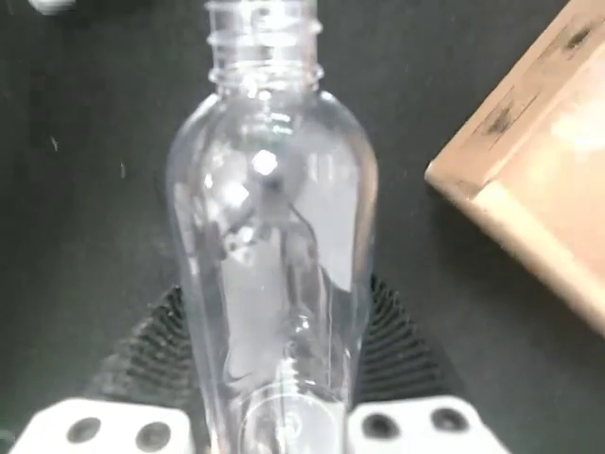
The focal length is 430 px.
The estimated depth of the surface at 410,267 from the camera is 18.3 centimeters.
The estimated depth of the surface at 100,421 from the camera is 7.6 centimeters.
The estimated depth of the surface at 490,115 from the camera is 14.7 centimeters.
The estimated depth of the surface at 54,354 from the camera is 19.6 centimeters.
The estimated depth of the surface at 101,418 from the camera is 7.6 centimeters.
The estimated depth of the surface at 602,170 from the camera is 17.2 centimeters.
